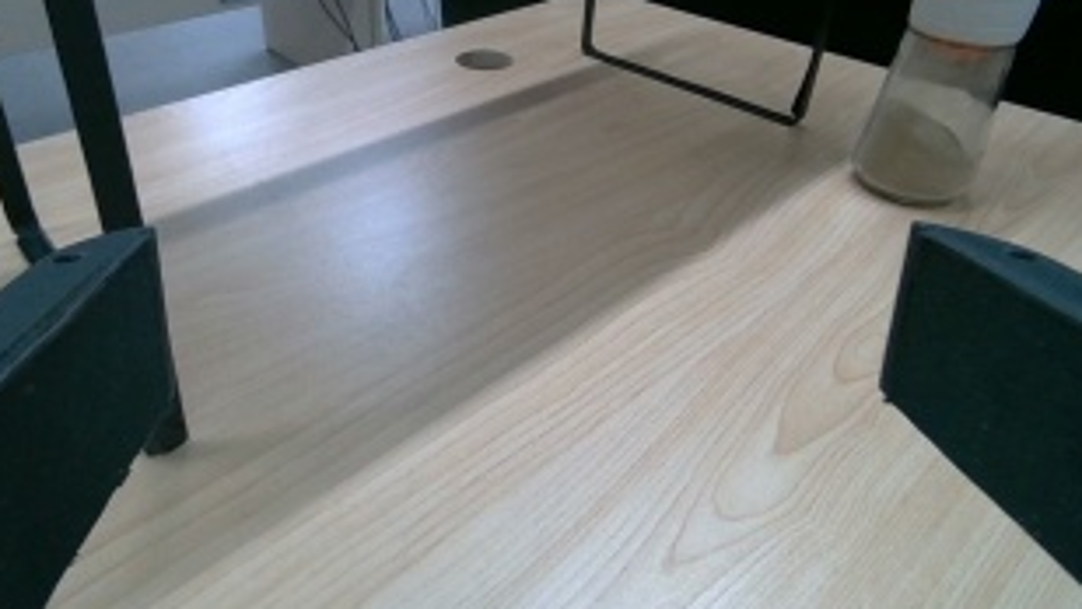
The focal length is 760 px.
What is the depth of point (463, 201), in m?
0.583
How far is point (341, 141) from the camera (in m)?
0.670
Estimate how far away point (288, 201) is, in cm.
57.9
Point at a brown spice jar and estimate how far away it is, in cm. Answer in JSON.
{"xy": [957, 78], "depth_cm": 51.7}
